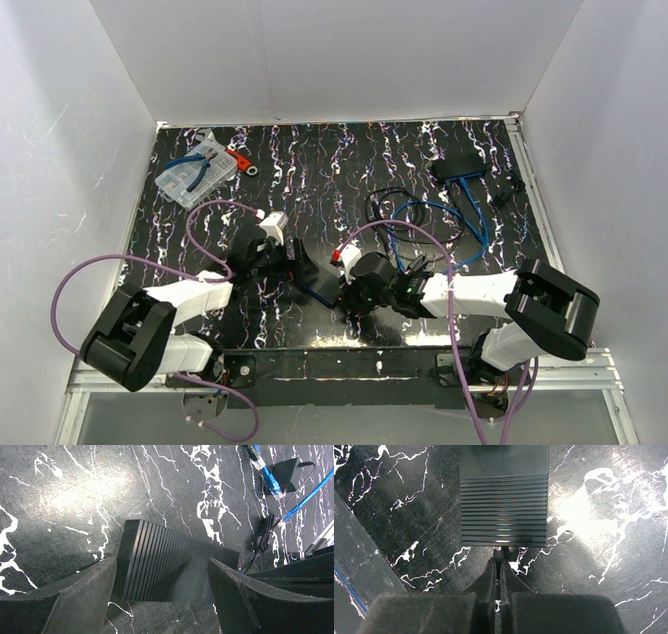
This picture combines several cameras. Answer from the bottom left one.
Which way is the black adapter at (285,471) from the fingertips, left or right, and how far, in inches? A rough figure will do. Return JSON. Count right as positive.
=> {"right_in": 8}
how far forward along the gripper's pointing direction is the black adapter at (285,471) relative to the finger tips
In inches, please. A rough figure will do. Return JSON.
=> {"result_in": 7}
